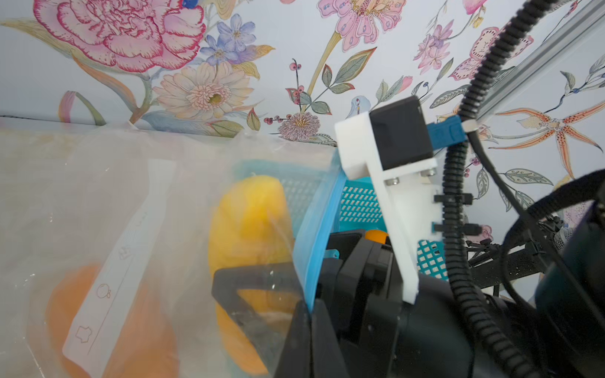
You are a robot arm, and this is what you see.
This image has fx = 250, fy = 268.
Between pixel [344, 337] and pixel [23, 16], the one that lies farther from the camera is pixel [23, 16].
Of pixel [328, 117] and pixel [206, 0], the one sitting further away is pixel [328, 117].
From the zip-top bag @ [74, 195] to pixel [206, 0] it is 26.6 cm.
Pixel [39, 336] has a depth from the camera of 24.2 cm.
